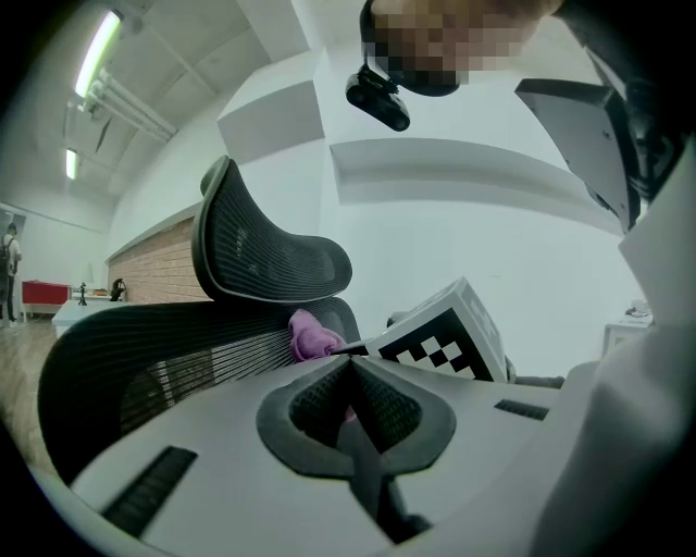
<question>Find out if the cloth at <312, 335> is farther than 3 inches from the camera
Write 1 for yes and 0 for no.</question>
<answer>1</answer>
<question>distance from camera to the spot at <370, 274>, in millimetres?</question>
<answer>555 millimetres</answer>
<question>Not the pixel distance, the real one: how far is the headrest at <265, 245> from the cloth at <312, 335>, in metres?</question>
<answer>0.121 metres</answer>
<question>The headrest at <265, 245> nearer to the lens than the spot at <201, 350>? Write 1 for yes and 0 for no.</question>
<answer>0</answer>
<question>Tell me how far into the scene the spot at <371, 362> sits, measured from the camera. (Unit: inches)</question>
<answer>3.7 inches</answer>
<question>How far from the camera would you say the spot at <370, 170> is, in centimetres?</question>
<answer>58.3 centimetres</answer>
